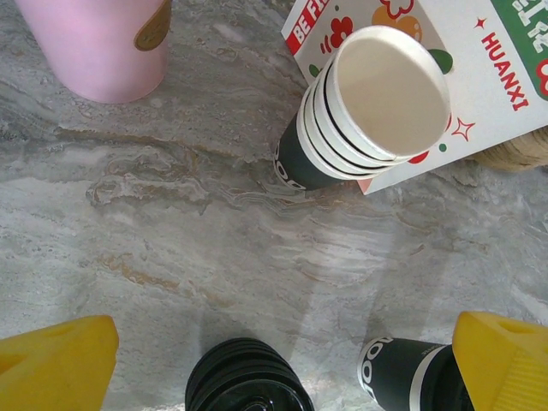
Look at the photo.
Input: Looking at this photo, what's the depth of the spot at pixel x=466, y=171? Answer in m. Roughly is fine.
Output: 0.44 meters
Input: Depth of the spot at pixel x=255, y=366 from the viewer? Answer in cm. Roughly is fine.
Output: 24 centimeters
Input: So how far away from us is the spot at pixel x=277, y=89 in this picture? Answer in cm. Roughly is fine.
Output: 37 centimeters
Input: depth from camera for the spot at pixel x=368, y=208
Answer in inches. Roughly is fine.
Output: 15 inches
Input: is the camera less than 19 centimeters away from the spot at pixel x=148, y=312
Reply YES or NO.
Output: NO
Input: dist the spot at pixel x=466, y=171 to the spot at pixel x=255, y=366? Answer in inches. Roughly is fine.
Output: 14 inches
